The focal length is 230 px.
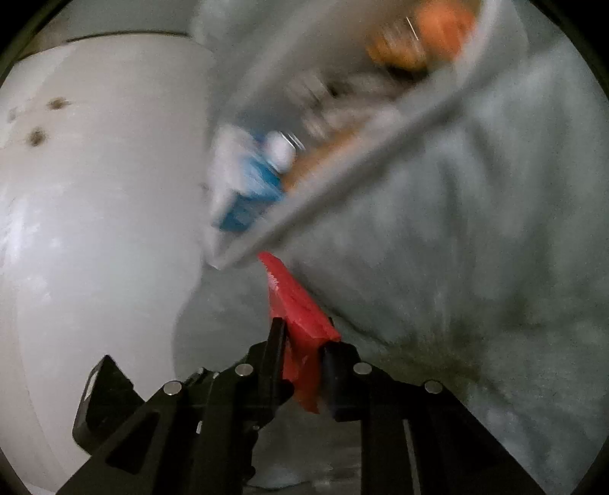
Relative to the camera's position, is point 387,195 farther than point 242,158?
No

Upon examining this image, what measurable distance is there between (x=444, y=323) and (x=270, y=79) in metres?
0.238

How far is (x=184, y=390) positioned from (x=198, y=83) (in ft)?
3.397

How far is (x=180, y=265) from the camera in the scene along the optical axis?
0.503 meters

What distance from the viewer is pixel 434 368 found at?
0.090 m

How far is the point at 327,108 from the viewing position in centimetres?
13.5

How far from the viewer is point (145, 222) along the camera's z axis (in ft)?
1.544

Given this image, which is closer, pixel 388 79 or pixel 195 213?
pixel 388 79

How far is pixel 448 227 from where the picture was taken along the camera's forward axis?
0.077 metres

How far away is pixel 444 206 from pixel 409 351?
2.76 inches

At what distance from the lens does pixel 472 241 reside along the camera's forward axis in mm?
71

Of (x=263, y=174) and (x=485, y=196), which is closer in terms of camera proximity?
(x=485, y=196)

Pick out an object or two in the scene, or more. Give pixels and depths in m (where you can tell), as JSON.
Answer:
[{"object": "white wall", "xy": [95, 228]}, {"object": "grey fabric bin", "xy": [342, 171]}, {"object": "red packet", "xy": [292, 304], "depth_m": 0.110}]

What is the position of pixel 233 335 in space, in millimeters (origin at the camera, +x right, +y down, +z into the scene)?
(-60, 61, 191)

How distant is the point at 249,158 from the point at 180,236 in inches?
17.06

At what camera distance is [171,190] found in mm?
527

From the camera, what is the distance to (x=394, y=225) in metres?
0.094

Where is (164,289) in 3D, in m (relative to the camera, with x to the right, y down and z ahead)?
(-0.314, 0.055, 0.467)
